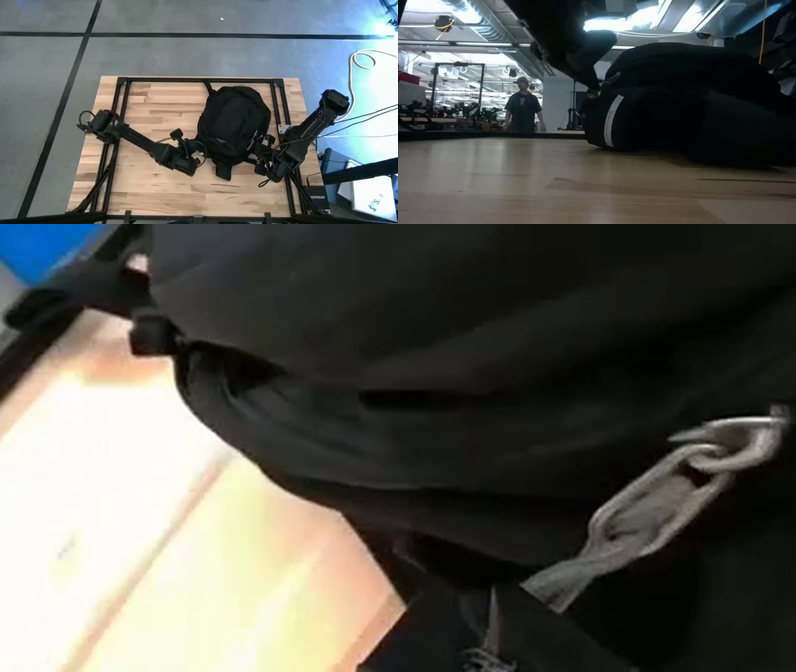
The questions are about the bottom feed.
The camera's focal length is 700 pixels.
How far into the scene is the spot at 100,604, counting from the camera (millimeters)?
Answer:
288 mm, roughly.
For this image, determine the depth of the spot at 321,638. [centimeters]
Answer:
It's about 24 cm away.
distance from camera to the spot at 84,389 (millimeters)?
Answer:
Roughly 389 mm.
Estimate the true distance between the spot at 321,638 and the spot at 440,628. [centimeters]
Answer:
My estimate is 16 cm.
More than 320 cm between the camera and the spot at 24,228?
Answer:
no
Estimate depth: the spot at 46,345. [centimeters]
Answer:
Roughly 43 cm from the viewpoint.
